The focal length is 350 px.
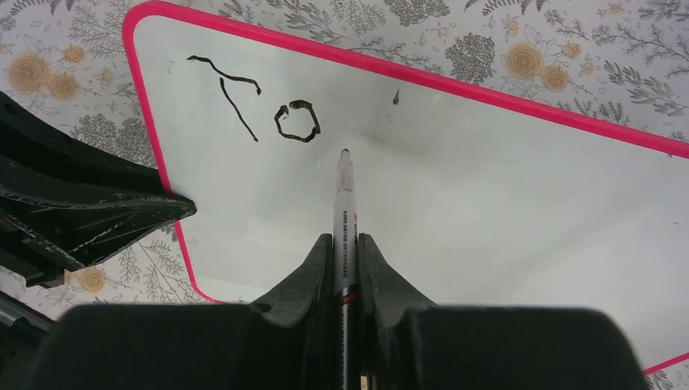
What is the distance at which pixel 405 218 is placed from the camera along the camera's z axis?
23.0 cm

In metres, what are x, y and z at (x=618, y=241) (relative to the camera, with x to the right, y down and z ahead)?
(0.161, 0.025, 0.207)

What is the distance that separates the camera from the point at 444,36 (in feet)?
1.304

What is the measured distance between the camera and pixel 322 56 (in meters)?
0.166

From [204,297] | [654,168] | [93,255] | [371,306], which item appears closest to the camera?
[371,306]

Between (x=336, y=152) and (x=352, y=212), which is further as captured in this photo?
(x=336, y=152)

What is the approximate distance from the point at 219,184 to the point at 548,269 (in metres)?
0.231

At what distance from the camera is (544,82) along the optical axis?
39.7 cm

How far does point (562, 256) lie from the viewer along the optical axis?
0.225 metres

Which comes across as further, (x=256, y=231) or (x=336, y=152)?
(x=256, y=231)

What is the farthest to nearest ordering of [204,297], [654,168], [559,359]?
1. [204,297]
2. [654,168]
3. [559,359]

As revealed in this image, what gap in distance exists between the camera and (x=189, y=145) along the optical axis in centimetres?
22.1

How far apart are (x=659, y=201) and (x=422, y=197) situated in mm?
123

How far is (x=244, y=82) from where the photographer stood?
18.4 centimetres

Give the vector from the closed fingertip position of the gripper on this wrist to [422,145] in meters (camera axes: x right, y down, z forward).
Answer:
(0.041, -0.047, 0.039)

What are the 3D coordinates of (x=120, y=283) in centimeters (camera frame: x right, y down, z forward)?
(-25.7, 9.6, 39.3)

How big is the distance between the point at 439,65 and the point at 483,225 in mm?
245

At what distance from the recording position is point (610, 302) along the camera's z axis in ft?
0.811

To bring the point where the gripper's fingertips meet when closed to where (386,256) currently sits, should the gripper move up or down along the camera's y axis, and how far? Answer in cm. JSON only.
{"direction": "down", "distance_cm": 2.4}

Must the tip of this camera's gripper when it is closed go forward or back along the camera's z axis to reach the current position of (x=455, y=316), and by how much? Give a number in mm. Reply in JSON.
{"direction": "back", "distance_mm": 116}

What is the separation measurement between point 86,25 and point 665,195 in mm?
546

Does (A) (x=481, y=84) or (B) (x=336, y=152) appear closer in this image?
(B) (x=336, y=152)

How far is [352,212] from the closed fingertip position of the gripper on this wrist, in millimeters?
18

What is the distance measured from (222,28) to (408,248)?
176mm

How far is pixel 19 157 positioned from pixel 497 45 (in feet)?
1.431

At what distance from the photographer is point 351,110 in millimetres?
183

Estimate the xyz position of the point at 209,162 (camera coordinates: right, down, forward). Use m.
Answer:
(-0.090, -0.024, 0.229)
